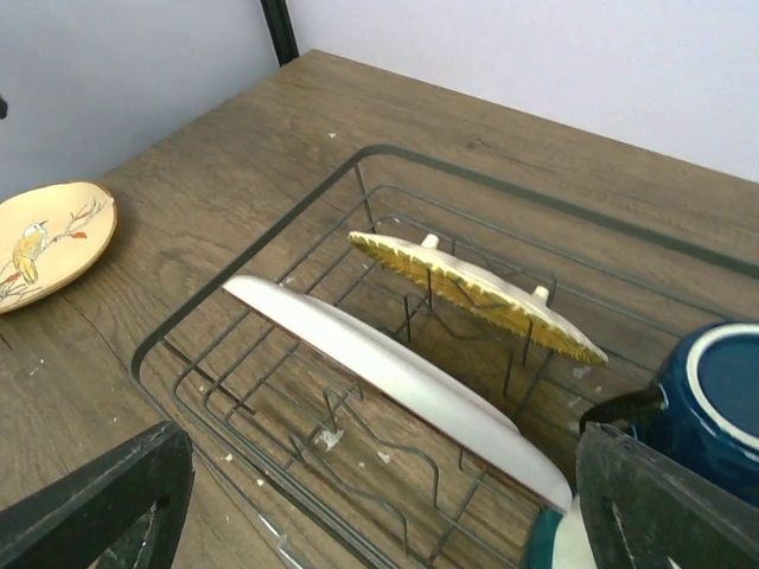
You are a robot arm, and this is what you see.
Lining my fingers up with the dish rack @ x=375, y=479 takes a sideways move of 0.2 inches to the left.
The yellow plate @ x=493, y=293 has a depth from the camera of 8.5 inches.
Relative to the jaws, the side-to-side position of the yellow plate @ x=493, y=293 is 2.0 inches to the right.
The sideways correction needed to align the end effector with the dark blue cup @ x=696, y=415 is 5.9 inches to the right.
To be level with the dark blue cup @ x=696, y=415, the gripper must still advance 4.0 inches.
The vertical component of the dish rack @ x=375, y=479's offset from the gripper axis, in the wrist image, is 7.4 inches down.
